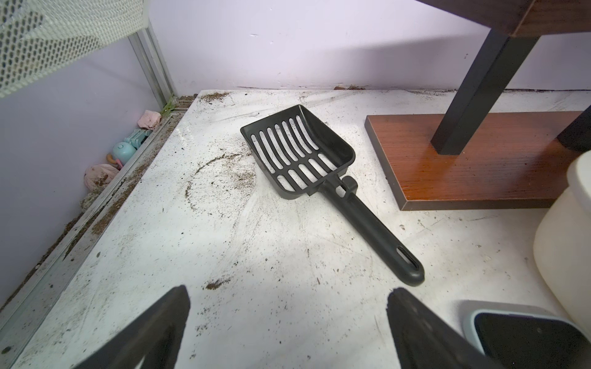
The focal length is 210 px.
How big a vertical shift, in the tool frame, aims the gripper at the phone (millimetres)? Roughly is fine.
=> down 64
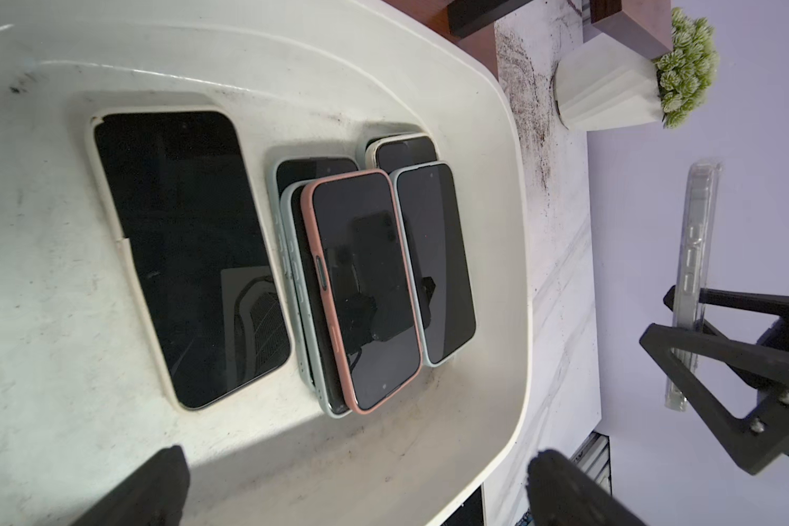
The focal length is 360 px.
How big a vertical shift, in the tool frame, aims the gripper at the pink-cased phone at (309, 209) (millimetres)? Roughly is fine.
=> up 18
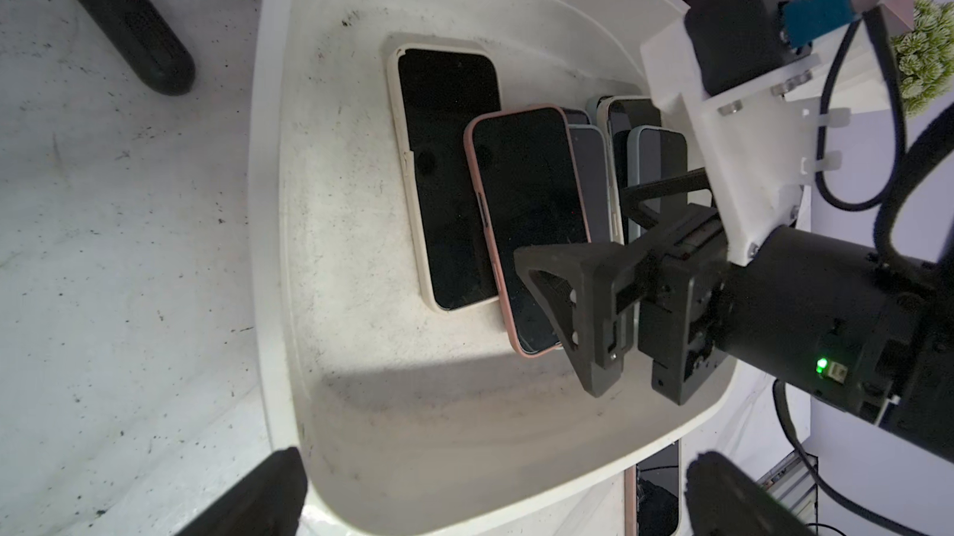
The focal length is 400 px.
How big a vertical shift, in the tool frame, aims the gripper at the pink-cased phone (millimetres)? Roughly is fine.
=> up 35
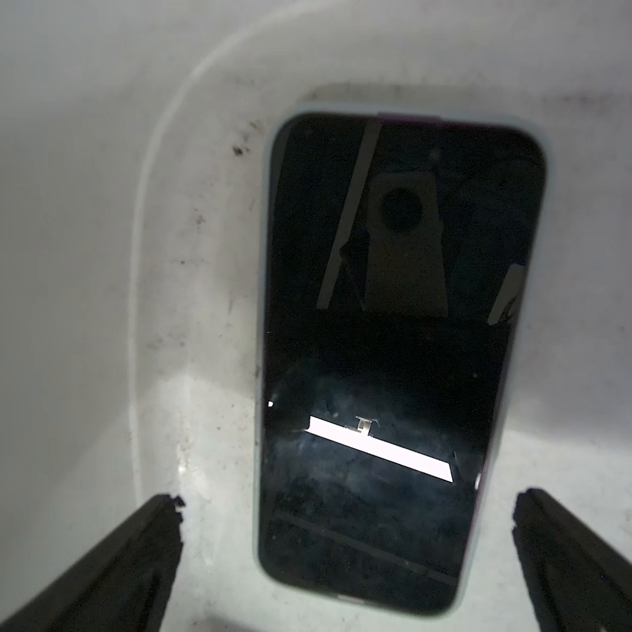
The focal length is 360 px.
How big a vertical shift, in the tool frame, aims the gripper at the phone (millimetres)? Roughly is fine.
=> up 25
